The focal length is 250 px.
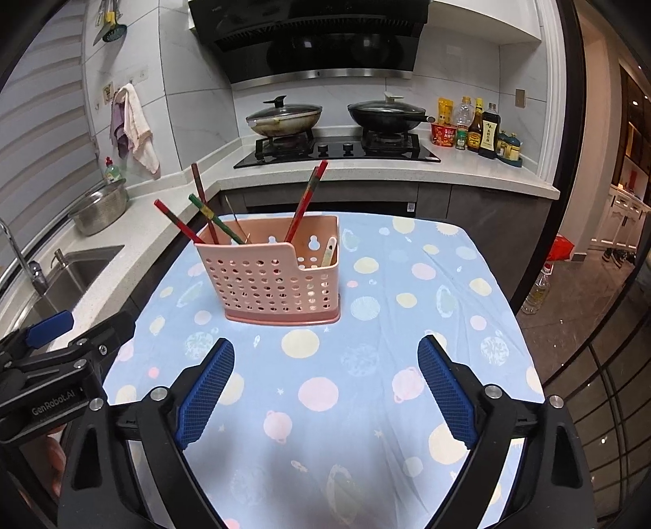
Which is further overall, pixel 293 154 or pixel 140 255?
pixel 293 154

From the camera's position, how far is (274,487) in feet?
0.638

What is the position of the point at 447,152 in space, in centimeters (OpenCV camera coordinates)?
(51.9, -52.3, 91.0)

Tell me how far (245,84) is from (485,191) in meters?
1.184

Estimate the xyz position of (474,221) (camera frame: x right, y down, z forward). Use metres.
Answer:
(0.547, -0.194, 0.808)

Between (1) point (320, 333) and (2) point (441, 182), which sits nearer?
(1) point (320, 333)

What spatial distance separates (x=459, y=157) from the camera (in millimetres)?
856

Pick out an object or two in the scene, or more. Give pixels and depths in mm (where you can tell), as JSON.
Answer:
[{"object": "floor", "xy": [569, 309]}, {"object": "small pale spoon", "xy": [328, 250], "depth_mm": 345}]

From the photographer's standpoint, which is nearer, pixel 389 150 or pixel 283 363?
pixel 283 363

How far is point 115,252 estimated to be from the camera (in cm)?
46.8

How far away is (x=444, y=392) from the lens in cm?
7.7

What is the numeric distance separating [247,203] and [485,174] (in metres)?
0.839

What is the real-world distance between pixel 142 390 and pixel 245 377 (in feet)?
0.572

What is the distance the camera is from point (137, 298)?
1.443 ft

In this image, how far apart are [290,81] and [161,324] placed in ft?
4.014

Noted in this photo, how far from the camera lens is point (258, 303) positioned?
34.7cm

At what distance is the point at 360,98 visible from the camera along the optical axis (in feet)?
3.385

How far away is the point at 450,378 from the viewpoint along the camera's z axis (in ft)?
0.246
